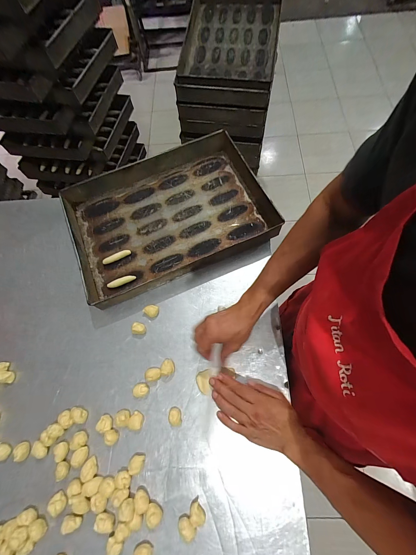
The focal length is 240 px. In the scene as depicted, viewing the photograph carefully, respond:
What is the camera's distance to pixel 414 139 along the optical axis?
0.681 ft

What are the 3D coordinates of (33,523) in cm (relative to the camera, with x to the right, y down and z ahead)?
(-32.5, 45.9, 43.3)

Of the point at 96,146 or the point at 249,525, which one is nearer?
the point at 249,525

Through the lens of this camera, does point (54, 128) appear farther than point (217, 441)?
Yes

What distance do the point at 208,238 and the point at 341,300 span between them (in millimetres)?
419

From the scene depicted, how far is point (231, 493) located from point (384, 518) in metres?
0.26

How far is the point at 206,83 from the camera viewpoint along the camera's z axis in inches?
35.57

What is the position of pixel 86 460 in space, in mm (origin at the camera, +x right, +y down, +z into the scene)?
(-243, 369, 471)

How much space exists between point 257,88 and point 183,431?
108.6 centimetres

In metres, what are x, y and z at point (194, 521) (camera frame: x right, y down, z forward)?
(-0.023, 0.437, 0.411)

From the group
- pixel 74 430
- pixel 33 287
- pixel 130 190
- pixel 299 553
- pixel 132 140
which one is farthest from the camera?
pixel 132 140

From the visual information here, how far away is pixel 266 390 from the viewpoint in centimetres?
46.6

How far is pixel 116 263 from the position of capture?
0.65 metres

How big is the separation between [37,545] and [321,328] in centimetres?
65.1

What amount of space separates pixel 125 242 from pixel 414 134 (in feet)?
2.01

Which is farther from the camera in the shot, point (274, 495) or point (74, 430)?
point (74, 430)

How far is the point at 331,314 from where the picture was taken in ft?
1.01

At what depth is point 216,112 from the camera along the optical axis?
962 millimetres

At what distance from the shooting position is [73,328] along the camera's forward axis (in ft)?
1.92

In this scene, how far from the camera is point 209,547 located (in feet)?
1.35

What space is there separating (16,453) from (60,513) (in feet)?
0.47

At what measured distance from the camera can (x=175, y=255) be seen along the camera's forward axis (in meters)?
0.64

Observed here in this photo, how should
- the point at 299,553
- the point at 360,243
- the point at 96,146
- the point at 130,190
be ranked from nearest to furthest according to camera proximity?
the point at 360,243 < the point at 299,553 < the point at 130,190 < the point at 96,146
